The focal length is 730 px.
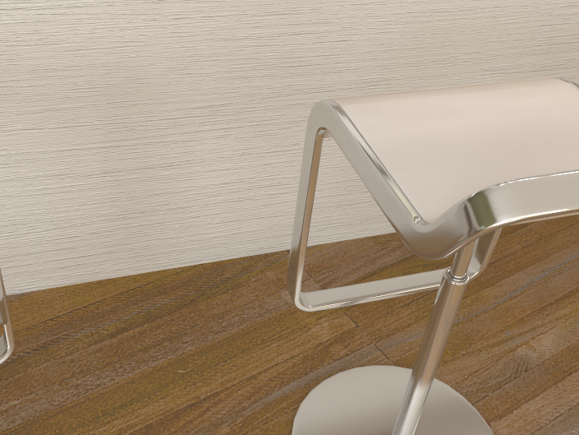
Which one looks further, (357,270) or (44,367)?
(357,270)

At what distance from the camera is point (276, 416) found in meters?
1.48

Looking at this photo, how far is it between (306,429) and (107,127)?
725 mm

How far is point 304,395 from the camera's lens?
152 centimetres

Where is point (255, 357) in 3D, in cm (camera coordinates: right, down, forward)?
(-8, 31, 159)

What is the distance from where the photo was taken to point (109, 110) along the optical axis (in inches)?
56.9

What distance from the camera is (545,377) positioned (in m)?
1.63

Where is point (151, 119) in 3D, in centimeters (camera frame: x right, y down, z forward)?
(-28, -20, 149)

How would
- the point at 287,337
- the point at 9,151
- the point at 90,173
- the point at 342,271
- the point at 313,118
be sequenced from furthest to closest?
the point at 342,271 → the point at 287,337 → the point at 90,173 → the point at 9,151 → the point at 313,118

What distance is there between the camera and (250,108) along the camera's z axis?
1.56 m

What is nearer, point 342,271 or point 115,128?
point 115,128

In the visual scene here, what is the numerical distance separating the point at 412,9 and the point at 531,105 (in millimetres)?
570

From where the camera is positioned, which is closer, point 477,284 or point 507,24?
point 507,24

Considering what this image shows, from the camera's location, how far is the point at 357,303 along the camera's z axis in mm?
1346

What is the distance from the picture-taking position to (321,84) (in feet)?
5.18

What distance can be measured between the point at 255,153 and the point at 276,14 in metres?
0.33

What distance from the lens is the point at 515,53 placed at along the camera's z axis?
67.3 inches

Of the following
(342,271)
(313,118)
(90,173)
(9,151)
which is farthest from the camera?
(342,271)

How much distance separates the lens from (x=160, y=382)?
1.51 metres

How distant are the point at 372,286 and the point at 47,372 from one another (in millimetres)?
700

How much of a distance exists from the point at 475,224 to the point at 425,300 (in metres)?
1.10

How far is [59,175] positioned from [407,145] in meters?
0.85

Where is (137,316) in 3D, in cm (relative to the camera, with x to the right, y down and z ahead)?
(-35, 22, 165)
